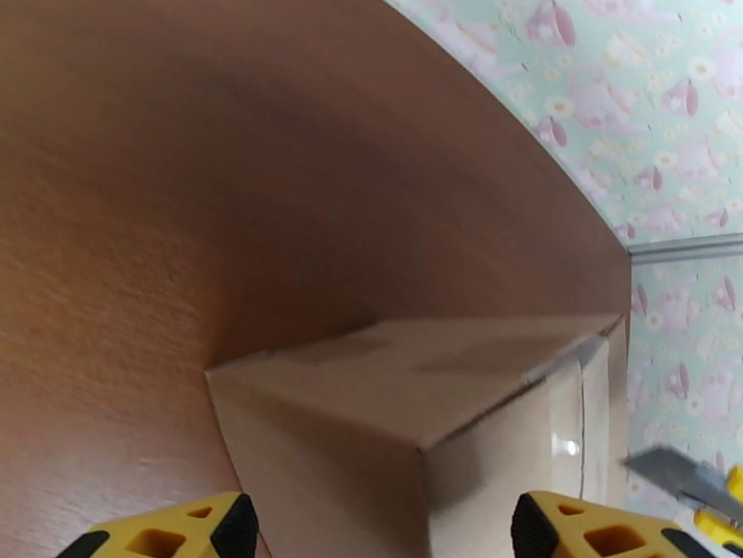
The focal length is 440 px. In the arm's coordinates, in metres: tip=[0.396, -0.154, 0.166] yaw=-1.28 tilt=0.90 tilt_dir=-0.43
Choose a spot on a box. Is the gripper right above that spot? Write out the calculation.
Box: pixel (388, 444)
Going straight down, the gripper lands at: (398, 509)
Error right in the image ≈ 0.000 m
Error up in the image ≈ 0.016 m
Image right, in the arm's axes = (cos(yaw), sin(yaw)) = (cos(-1.28), sin(-1.28)) = (0.287, -0.958)
Image up, in the arm's axes = (-sin(yaw), cos(yaw)) = (0.958, 0.287)
Move = error right × image right + error up × image up = 0.000 × (0.287, -0.958) + 0.016 × (0.958, 0.287) = (0.015, 0.005) m
Goal = tip + move = (0.396, -0.154) + (0.015, 0.005) = (0.411, -0.149) m
Distance to move = √(0.015² + 0.005²) = 0.016 m
Lined up (within 0.02 m)? 0.016 < 0.02, so yes
